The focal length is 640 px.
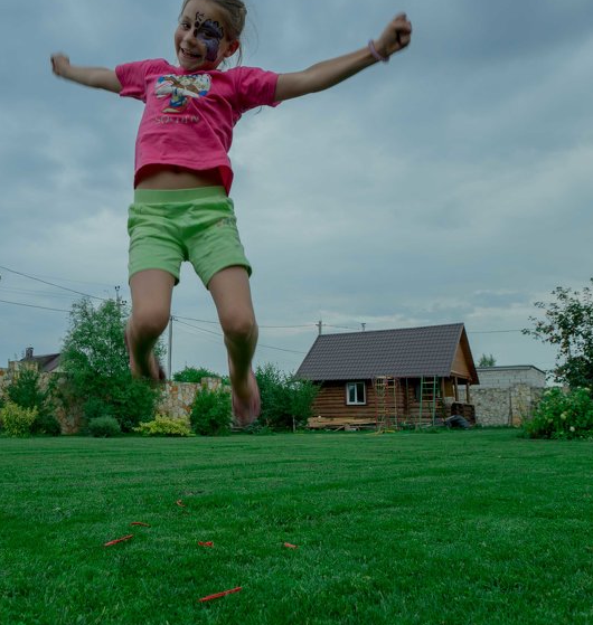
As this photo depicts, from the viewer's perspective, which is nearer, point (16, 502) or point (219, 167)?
point (219, 167)

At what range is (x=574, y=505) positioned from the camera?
439 cm

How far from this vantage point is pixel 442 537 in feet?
11.0

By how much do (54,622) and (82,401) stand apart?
64.3 ft

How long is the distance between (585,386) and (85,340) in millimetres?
14887

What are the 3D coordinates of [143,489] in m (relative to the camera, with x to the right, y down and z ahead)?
(-1.25, 1.45, 5.31)

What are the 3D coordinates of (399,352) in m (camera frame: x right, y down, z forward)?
(4.94, 1.92, 30.44)

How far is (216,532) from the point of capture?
3474mm

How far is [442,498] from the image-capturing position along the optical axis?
4.75 metres

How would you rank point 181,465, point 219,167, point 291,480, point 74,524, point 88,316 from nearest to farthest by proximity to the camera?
point 219,167, point 74,524, point 291,480, point 181,465, point 88,316

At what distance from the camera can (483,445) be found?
12116 mm

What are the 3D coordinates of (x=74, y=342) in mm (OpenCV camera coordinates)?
(-7045, 962, 20642)

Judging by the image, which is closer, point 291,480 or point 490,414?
point 291,480

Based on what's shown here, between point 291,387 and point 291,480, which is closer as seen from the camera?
point 291,480

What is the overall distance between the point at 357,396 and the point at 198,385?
29.2 ft

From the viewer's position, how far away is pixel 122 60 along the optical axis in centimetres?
352

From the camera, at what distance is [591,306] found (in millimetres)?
17058

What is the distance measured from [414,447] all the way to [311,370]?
776 inches

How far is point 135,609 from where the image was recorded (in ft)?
7.25

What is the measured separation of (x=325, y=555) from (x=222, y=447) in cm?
919

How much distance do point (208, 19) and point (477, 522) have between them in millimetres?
3151

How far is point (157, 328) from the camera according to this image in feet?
9.39

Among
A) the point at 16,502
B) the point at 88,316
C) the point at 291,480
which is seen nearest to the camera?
the point at 16,502
